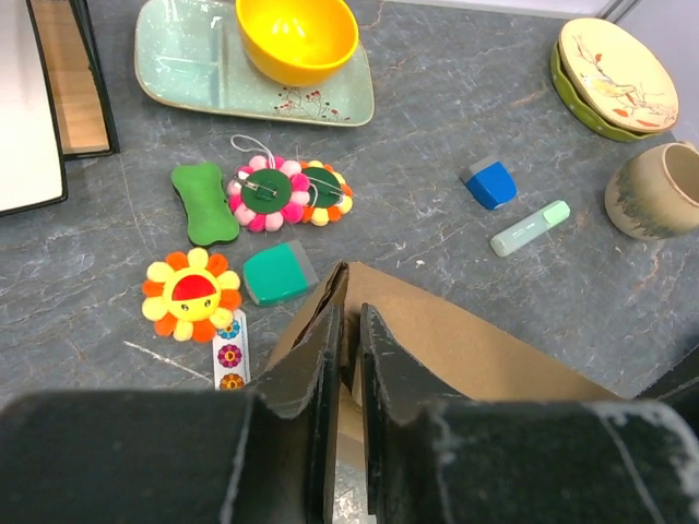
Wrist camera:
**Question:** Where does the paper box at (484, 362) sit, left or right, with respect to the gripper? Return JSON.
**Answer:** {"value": "right"}

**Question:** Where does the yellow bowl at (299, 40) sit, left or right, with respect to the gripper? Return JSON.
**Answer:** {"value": "left"}

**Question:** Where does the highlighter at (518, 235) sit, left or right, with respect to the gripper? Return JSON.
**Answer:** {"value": "right"}

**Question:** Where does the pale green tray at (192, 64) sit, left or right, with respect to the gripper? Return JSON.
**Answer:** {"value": "left"}

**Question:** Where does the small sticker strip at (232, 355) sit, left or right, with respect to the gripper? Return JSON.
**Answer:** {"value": "left"}

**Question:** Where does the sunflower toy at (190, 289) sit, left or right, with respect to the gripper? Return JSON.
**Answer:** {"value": "left"}

